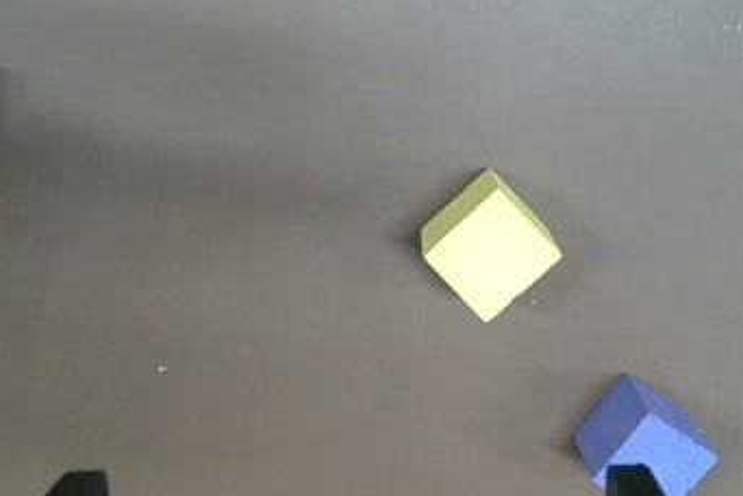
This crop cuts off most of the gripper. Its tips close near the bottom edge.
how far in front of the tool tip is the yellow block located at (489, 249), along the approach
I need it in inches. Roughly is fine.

13 inches

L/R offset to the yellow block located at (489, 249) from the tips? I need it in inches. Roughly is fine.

Right: 2 inches

